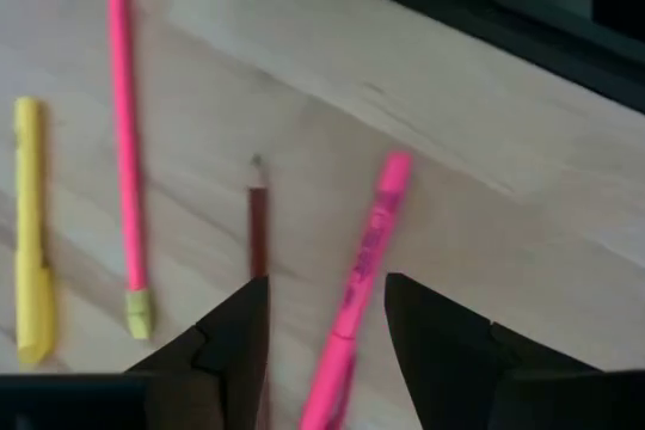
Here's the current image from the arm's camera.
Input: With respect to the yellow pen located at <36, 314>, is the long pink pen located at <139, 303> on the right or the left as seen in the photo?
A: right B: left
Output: A
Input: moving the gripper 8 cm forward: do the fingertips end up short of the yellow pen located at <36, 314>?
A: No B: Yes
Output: A
